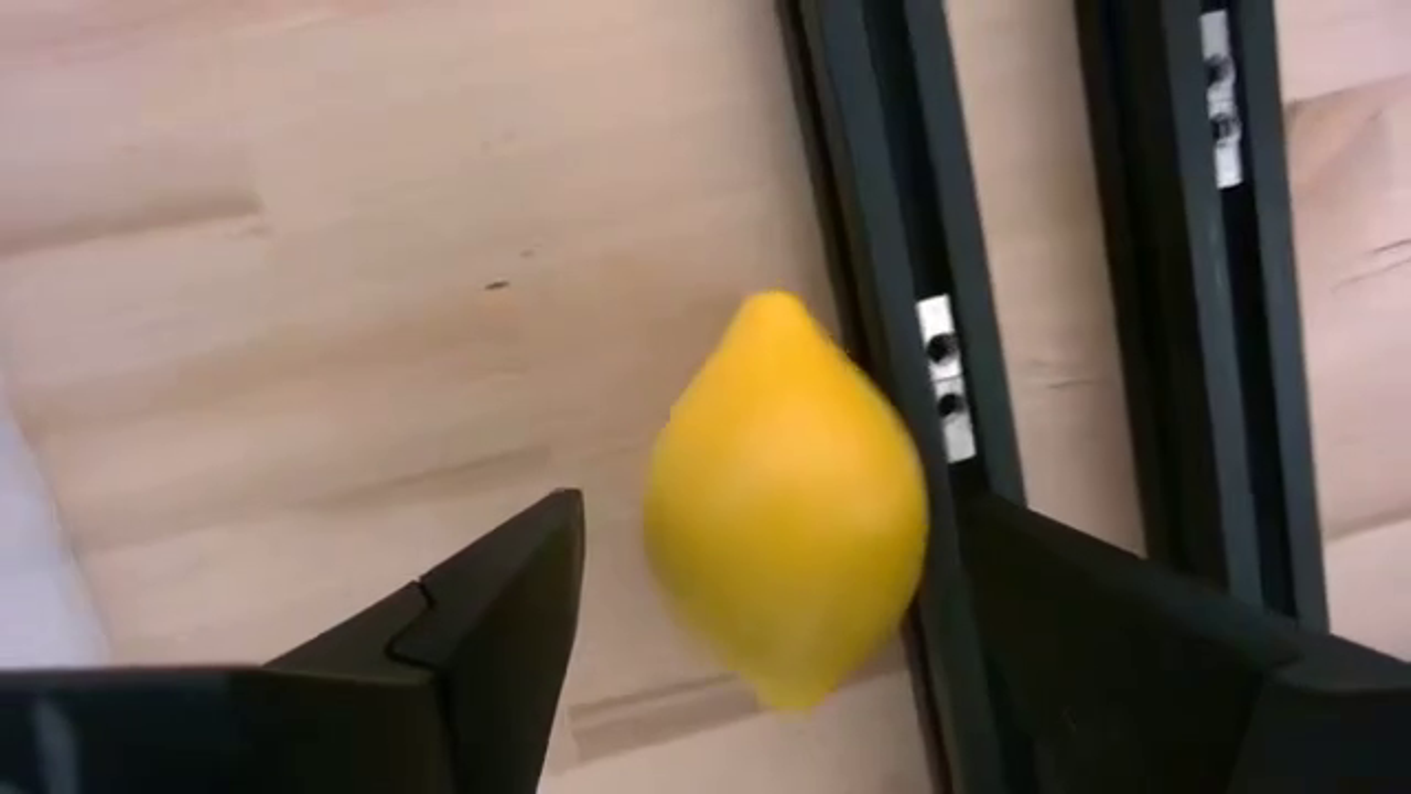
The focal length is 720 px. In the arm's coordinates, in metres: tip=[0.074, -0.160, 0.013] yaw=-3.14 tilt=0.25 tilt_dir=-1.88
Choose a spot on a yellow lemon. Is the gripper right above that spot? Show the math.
Yellow lemon: pixel (785, 497)
Spot straight below the gripper: (768, 523)
Error right in the image ≈ 0.002 m
Error up in the image ≈ 0.006 m
Image right, in the arm's axes = (cos(yaw), sin(yaw)) = (cos(-3.14), sin(-3.14)) = (-1.000, -0.002)
Image up, in the arm's axes = (-sin(yaw), cos(yaw)) = (0.002, -1.000)
Move = error right × image right + error up × image up = 0.002 × (-1.000, -0.002) + 0.006 × (0.002, -1.000) = (-0.002, -0.006) m
Target = tip + move = (0.074, -0.160) + (-0.002, -0.006) = (0.072, -0.166) m
Length of the move = √((-0.002)² + (-0.006)²) = 0.006 m
Lined up (within 0.02 m)? 0.006 < 0.02, so yes
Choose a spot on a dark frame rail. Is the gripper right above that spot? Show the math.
Dark frame rail: pixel (885, 221)
Spot straight below the gripper: (768, 523)
Error right in the image ≈ 0.020 m
Error up in the image ≈ 0.047 m
Image right, in the arm's axes = (cos(yaw), sin(yaw)) = (cos(-3.14), sin(-3.14)) = (-1.000, -0.002)
Image up, in the arm's axes = (-sin(yaw), cos(yaw)) = (0.002, -1.000)
Move = error right × image right + error up × image up = 0.020 × (-1.000, -0.002) + 0.047 × (0.002, -1.000) = (-0.020, -0.047) m
Target = tip + move = (0.074, -0.160) + (-0.020, -0.047) = (0.054, -0.207) m
Length of the move = √((-0.020)² + (-0.047)²) = 0.051 m
Lined up (within 0.02 m)? 0.051 ≥ 0.02, so no
